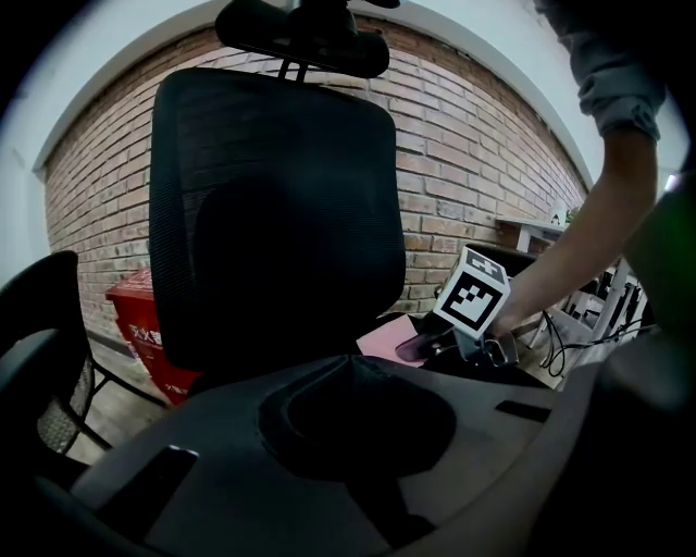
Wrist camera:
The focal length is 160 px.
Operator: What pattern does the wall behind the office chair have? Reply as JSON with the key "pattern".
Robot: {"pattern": "brick"}
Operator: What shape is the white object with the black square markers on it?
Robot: A cube
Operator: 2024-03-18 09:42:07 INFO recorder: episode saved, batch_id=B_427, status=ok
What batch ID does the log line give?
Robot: B_427
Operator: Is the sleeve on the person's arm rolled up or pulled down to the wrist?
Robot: Rolled up
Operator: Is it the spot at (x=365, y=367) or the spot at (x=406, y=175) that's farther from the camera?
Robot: the spot at (x=406, y=175)
